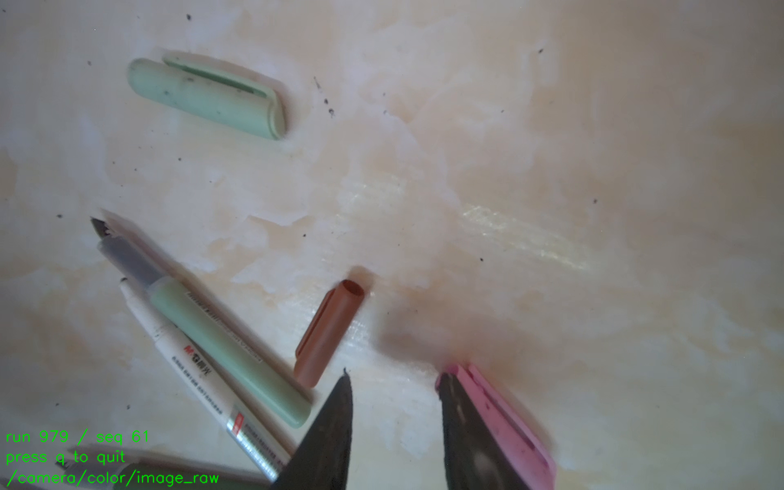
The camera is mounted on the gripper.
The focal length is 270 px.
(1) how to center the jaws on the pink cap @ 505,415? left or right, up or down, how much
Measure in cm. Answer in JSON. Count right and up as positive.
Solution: {"right_cm": 4.3, "up_cm": -1.9}
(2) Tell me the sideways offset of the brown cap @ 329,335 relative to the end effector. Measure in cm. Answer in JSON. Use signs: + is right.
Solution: {"right_cm": -2.5}
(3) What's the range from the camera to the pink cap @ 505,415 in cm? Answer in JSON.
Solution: {"answer_cm": 10.5}
